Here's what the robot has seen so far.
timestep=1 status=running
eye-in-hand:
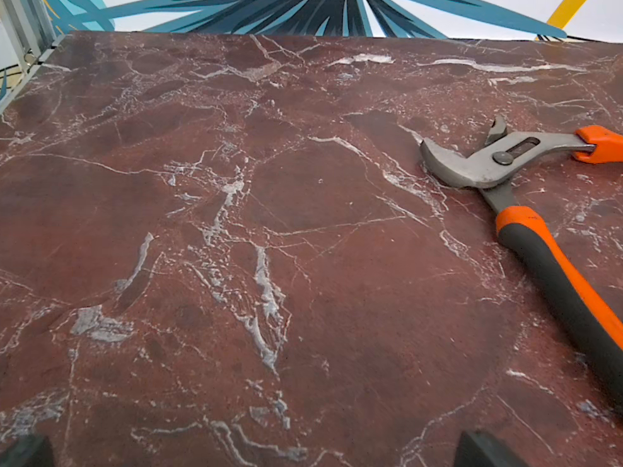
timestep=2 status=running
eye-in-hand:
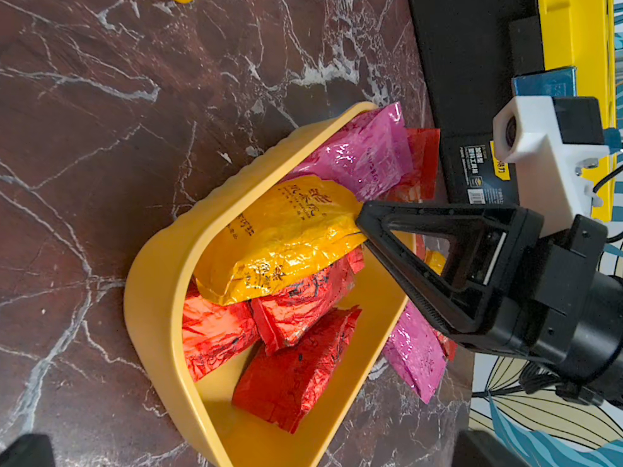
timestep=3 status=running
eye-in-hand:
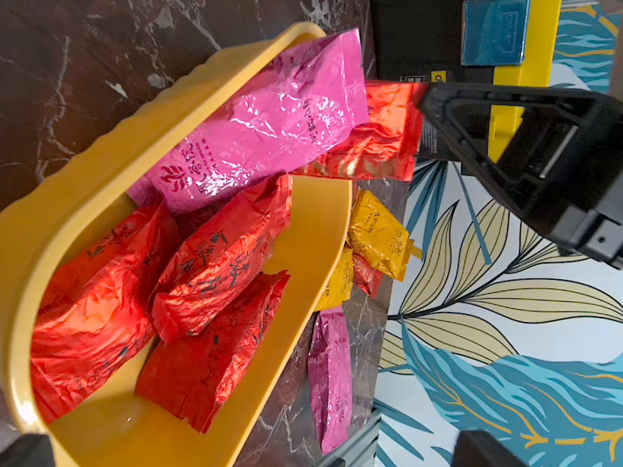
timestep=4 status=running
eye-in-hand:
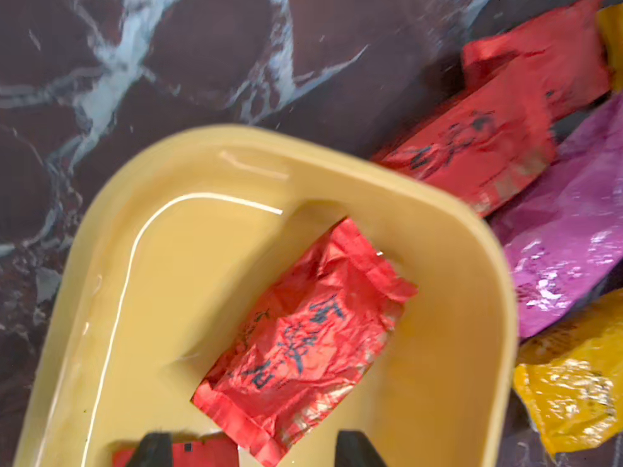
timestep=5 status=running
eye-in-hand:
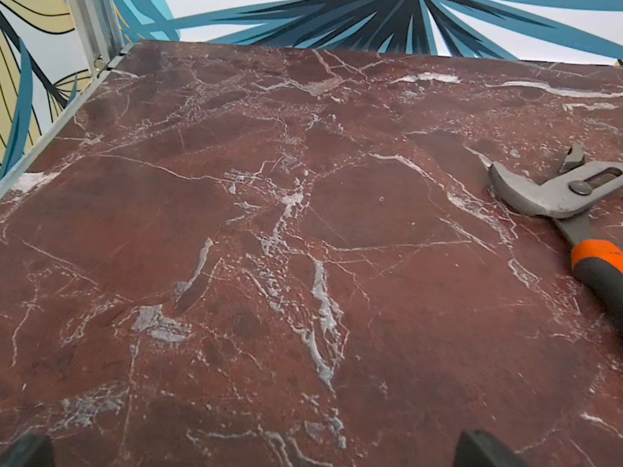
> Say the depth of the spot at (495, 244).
25.6 cm
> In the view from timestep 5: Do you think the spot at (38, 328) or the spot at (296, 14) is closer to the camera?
the spot at (38, 328)
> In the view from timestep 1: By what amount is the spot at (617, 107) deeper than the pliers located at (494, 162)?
7.0 cm
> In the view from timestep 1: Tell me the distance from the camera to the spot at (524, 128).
31.9 cm
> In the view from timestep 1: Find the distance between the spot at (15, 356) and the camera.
18.5 cm
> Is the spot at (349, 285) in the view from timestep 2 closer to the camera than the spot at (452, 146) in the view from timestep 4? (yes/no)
no
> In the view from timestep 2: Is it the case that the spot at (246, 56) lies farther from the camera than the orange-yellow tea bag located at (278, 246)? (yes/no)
yes
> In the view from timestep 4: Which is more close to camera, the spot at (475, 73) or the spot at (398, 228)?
the spot at (398, 228)
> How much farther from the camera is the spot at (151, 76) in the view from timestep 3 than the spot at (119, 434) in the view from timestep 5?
4.0 cm
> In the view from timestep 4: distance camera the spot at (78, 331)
11.4 cm
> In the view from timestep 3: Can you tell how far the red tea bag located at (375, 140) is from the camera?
25.2 cm
